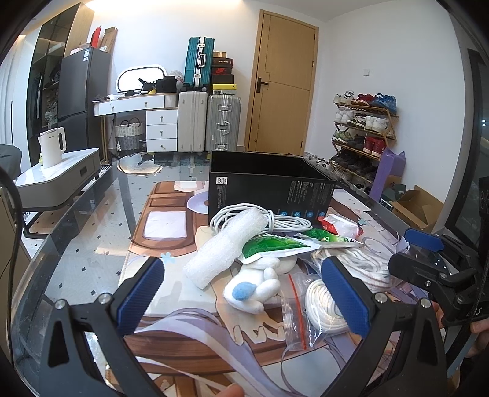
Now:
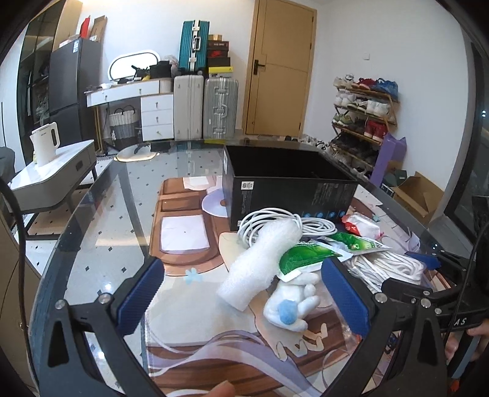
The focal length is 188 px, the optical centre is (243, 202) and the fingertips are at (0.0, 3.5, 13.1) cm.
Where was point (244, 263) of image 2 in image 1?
[210, 245]
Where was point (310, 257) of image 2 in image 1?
[276, 245]
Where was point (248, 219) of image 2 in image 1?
[222, 211]
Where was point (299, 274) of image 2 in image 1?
[259, 258]
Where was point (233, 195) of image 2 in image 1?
[210, 190]
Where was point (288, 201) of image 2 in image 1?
[263, 198]
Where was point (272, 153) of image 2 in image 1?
[253, 156]
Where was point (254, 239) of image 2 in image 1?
[224, 227]
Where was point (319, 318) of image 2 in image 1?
[282, 308]
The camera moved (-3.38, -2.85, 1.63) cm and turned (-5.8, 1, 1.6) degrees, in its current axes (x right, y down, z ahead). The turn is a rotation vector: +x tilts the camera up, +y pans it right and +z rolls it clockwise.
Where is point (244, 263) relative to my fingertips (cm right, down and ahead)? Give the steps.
Same point in image 1: (210, 245)
Lens distortion: small
Corrected for the turn = (210, 245) rotated by (5.8, -1, -1.6) degrees = (208, 226)
Disparity in y = 226 - 263 = -37 px
Pixels from centre = 226 - 202 = 24 px
Depth = (focal length · move down - pixels from centre · move ahead) / disparity = (188 · (-2.85) - 24 · 1.63) / (-37) = (-535.8 - 39.12) / (-37) = -574.92 / (-37) = 15.5 cm
Right of the camera ≈ 0.2 cm
Down from the camera ≈ 5.2 cm
From the fingertips = (right, down, depth) - fingertips = (0.2, 5.2, 15.5) - (0.0, 3.5, 13.1) = (0.2, 1.7, 2.4) cm
If I closed now, would that point be between the fingertips? no
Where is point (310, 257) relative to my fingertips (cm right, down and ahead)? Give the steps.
Same point in image 1: (276, 245)
Lens distortion: too large to triangulate
Estimated depth ≈ 16.5 cm
Right of the camera ≈ 6.4 cm
Down from the camera ≈ 5.2 cm
From the fingertips = (right, down, depth) - fingertips = (6.4, 5.2, 16.5) - (0.0, 3.5, 13.1) = (6.4, 1.7, 3.4) cm
If I closed now, would that point be between the fingertips? no
